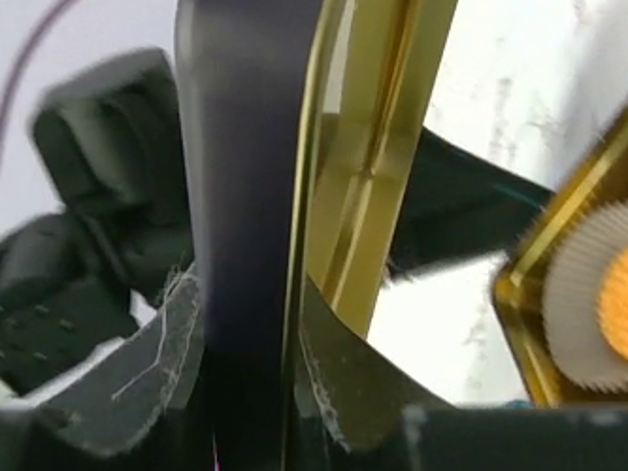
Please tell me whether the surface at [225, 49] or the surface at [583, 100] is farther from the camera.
the surface at [583, 100]
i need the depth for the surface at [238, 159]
0.080 metres
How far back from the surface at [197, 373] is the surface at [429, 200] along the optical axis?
0.244 metres
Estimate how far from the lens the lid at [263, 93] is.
0.076 metres
